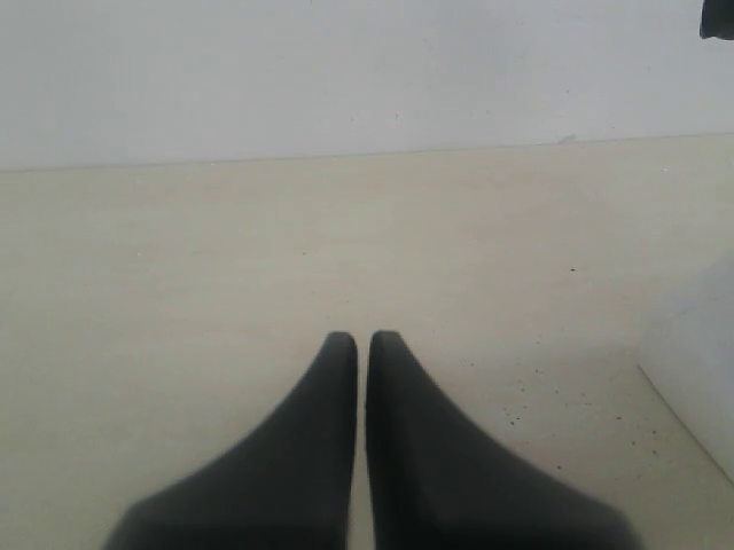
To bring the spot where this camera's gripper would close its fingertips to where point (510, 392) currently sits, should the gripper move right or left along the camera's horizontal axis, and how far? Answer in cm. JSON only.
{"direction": "right", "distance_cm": 9.6}

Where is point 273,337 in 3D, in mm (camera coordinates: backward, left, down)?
(-419, 66, 65)

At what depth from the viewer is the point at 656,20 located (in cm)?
65.6

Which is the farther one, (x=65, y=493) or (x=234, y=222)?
(x=234, y=222)

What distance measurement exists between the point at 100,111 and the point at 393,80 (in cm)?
33.3

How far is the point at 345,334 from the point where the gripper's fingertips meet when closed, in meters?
0.300

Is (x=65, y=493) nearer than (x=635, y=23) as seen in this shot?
Yes

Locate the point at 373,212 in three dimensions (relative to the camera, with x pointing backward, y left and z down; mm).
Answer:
(-581, -11, -38)

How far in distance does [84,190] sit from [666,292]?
1.927ft

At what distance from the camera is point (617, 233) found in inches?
21.32

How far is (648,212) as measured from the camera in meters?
0.576

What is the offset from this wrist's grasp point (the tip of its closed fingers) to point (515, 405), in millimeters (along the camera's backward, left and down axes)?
(-243, -96, 68)

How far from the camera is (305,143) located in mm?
692

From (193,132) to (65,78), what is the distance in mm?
139

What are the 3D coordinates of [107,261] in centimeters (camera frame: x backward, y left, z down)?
(-50.9, 22.8, 1.1)

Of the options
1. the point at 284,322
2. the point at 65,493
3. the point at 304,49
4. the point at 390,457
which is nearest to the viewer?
the point at 390,457

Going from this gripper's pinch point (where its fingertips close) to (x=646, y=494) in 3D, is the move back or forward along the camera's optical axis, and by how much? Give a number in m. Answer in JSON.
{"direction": "forward", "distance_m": 0.190}

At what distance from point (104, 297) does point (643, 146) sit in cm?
64.5

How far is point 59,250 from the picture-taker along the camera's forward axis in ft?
1.729

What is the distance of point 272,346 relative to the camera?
0.411 metres

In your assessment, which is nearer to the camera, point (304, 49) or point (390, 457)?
point (390, 457)

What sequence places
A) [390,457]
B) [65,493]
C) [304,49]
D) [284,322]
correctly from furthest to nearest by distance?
1. [304,49]
2. [284,322]
3. [65,493]
4. [390,457]

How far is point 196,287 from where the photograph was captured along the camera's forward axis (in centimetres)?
47.5

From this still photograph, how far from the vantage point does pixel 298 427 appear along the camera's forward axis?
0.253 feet

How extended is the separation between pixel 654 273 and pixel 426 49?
1.124 feet

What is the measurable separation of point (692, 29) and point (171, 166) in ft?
2.082

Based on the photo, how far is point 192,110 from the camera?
0.649 m
